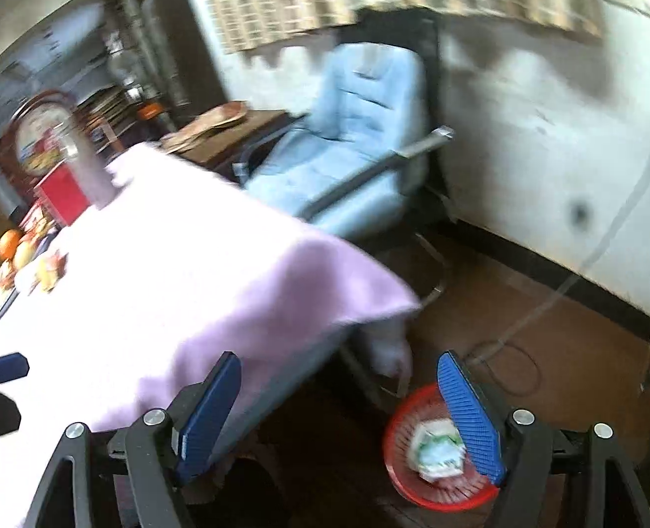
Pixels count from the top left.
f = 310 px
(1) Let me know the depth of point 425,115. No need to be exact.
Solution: about 53cm
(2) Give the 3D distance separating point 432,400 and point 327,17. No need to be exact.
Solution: about 96cm
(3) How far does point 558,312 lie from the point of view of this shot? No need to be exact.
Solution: about 80cm
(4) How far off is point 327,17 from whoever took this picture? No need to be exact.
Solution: about 65cm
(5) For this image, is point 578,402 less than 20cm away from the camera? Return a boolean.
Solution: false
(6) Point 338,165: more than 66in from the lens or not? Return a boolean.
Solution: false
